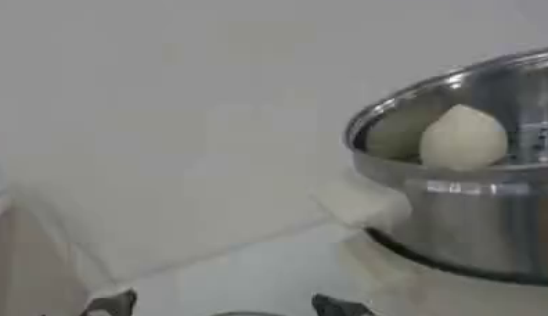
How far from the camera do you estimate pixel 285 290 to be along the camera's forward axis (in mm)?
601

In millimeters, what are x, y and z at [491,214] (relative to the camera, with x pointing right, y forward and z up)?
(123, 281, -33)

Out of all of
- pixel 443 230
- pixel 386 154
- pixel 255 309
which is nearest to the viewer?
pixel 443 230

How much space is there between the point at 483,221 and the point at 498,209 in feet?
0.04

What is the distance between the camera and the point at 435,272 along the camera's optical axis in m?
0.32

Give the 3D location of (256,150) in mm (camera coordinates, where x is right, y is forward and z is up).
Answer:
(-29, 705, 11)

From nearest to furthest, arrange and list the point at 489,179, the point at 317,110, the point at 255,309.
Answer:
the point at 489,179
the point at 255,309
the point at 317,110

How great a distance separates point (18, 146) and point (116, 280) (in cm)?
26.8

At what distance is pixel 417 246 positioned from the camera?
0.33 meters

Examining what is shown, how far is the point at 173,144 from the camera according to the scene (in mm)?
688

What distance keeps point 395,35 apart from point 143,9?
0.36 metres

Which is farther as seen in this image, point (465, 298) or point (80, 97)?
point (80, 97)

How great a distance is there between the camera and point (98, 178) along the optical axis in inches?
26.95

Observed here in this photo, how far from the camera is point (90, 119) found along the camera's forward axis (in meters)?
0.67

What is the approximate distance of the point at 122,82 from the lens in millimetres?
659

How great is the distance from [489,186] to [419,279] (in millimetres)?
96

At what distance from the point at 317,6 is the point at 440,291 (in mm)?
456

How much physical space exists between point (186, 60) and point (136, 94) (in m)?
0.09

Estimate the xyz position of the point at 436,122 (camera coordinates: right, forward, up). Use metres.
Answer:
(0.158, 0.484, 0.034)

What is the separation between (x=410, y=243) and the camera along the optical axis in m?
0.33

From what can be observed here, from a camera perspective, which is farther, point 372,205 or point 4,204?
point 4,204

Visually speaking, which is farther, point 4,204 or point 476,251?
point 4,204

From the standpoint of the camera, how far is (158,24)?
648 millimetres
